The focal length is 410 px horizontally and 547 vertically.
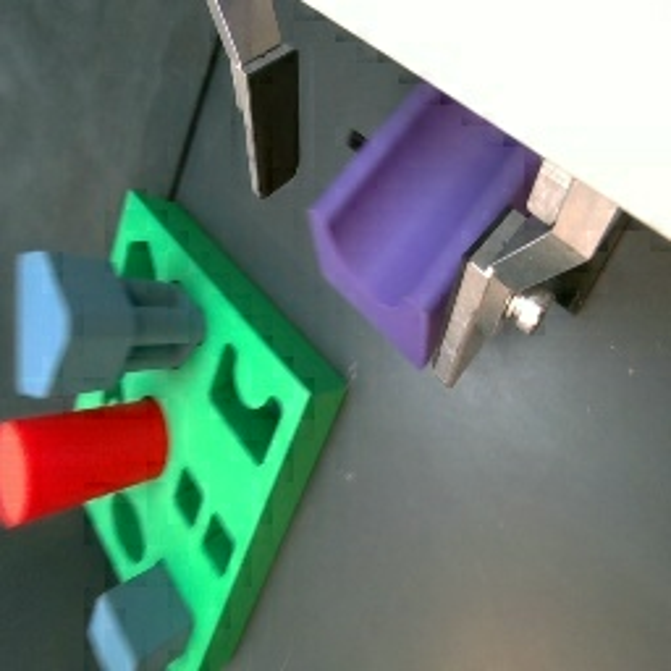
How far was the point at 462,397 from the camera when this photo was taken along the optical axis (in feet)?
0.83

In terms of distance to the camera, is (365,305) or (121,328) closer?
(365,305)

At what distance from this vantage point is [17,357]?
41.8 centimetres

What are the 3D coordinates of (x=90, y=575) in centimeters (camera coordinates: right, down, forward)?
(-25.7, 19.3, 44.1)

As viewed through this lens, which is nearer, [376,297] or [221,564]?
[376,297]

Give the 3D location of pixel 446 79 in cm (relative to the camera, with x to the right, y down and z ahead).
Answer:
(2.2, -3.6, 7.6)

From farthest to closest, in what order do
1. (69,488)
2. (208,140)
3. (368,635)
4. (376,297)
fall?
(208,140)
(368,635)
(69,488)
(376,297)

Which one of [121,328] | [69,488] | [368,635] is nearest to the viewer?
[121,328]

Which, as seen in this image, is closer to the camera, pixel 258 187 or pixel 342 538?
pixel 258 187

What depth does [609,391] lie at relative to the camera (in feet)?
0.70

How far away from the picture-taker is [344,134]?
0.30 meters

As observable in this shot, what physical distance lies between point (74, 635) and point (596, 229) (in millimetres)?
501

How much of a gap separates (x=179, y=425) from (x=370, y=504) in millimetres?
155

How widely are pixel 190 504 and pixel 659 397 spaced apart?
0.32 metres

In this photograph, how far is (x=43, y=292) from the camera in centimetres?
22.9

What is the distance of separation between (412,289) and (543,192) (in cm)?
6.4

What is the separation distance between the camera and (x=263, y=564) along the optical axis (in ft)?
1.05

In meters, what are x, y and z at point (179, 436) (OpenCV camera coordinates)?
(-0.117, 0.058, 0.323)

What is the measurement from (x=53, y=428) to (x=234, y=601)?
158 millimetres

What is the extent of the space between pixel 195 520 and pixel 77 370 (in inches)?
5.40

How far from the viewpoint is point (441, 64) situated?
75 millimetres

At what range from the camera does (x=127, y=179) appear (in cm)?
38.0

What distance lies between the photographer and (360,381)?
11.48 inches
